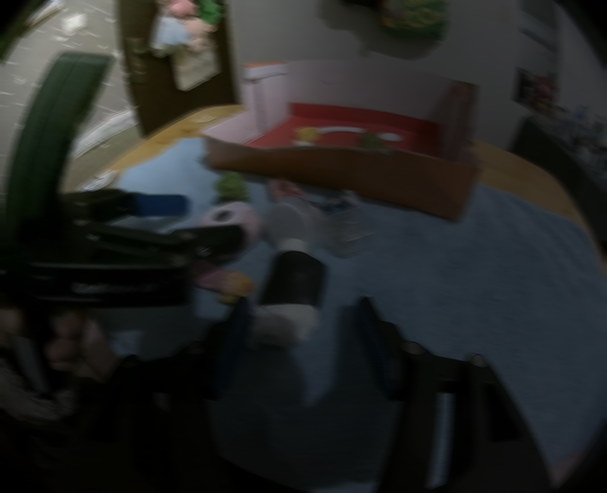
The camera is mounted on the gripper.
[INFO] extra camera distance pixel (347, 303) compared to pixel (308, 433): 4.9 cm.
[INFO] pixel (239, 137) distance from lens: 28.9 cm.
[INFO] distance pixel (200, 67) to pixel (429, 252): 152.1 cm.
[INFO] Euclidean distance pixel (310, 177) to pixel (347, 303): 12.1 cm.
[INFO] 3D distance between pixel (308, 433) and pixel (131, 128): 121.8 cm.
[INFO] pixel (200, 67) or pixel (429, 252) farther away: Pixel (200, 67).
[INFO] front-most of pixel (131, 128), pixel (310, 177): Pixel (310, 177).
